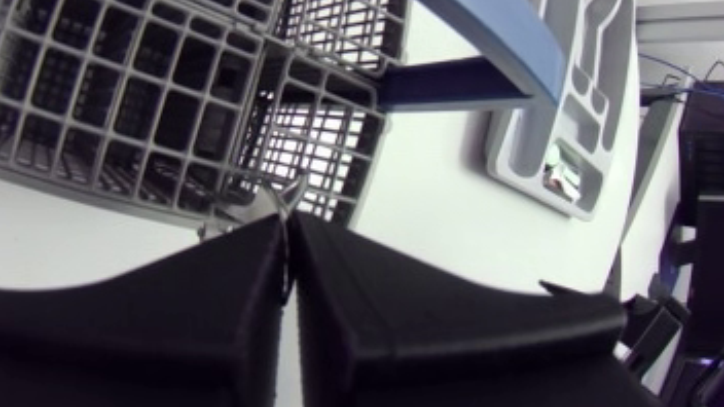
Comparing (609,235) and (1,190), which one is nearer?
(1,190)

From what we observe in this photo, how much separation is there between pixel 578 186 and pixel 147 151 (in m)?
0.59

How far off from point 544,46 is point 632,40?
63.2 centimetres

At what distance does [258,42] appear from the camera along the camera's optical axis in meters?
0.15

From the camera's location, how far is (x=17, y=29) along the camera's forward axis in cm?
10.4

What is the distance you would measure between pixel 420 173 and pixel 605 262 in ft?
1.83

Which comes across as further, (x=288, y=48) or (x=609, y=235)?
(x=609, y=235)

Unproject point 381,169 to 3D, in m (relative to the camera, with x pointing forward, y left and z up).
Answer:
(0.370, -0.016, 0.027)

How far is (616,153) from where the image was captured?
0.72 metres

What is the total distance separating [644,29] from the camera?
0.76m

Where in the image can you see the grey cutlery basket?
[64,35]

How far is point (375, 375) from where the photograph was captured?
4.5 centimetres

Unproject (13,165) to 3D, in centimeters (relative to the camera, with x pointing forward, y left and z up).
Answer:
(11.3, 10.4, 0.6)

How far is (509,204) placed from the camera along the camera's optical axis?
501 mm

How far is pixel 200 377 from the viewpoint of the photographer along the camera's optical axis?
0.135 ft

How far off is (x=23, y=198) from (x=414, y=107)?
0.21 metres

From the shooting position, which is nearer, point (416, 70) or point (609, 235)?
point (416, 70)

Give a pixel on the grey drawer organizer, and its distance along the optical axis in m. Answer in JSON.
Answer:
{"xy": [556, 56], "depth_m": 0.121}

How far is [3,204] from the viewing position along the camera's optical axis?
0.20 metres
